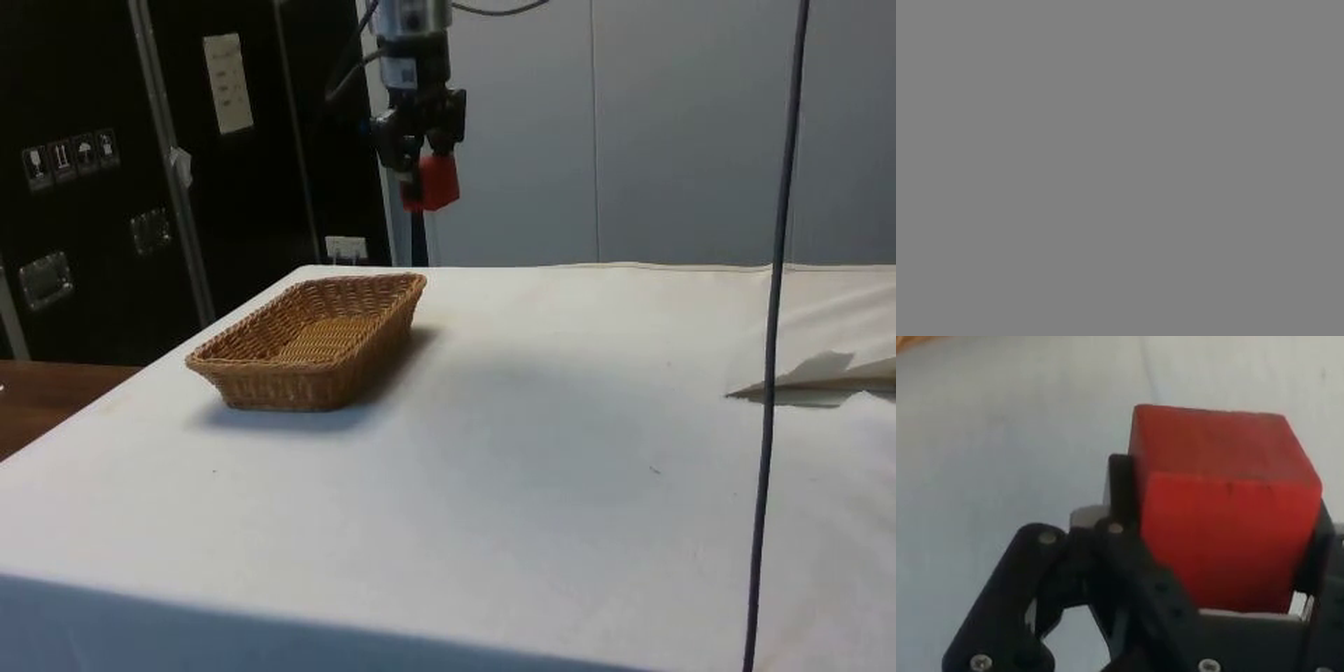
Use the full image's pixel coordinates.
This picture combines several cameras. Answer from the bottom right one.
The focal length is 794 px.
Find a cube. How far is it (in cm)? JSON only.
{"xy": [1226, 509], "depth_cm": 18.5}
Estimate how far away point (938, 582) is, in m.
0.485
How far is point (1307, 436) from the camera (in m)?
0.463
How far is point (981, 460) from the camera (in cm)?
44.1
